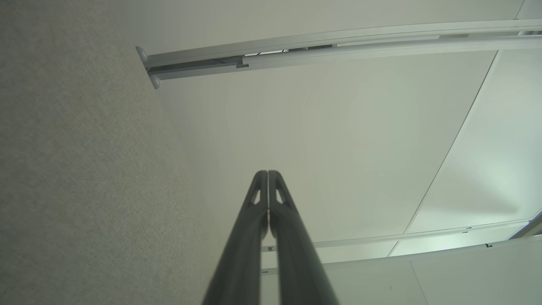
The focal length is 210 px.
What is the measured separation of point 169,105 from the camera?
62.2 centimetres

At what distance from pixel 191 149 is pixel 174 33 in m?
0.364

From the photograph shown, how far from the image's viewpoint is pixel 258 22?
48.9cm

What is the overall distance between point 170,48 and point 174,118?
0.212 meters

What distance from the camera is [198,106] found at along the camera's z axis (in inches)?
24.68

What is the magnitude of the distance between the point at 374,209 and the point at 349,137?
42.7cm

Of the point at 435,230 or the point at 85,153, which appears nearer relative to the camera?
the point at 85,153

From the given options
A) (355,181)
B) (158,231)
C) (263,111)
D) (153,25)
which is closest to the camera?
(158,231)

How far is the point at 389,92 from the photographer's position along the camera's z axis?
0.599 metres

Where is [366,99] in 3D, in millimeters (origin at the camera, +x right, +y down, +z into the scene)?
(285, -142, 614)

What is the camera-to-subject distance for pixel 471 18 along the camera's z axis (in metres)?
0.468

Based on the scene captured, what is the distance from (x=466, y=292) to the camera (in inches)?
38.39

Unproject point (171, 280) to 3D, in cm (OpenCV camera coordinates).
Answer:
(-14.1, 19.0, 29.3)

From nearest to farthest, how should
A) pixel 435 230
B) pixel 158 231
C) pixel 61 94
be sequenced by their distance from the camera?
pixel 61 94, pixel 158 231, pixel 435 230

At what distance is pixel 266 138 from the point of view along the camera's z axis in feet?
2.287

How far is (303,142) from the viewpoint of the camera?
710 millimetres

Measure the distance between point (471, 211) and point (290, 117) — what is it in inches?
40.93

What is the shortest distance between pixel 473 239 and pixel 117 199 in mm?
1630

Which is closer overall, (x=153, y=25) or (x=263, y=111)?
(x=153, y=25)

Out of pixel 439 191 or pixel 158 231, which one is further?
pixel 439 191

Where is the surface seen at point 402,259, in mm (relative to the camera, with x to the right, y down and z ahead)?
(725, 615, 1116)

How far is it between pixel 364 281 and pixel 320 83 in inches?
40.43

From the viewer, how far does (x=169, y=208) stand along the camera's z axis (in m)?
0.311
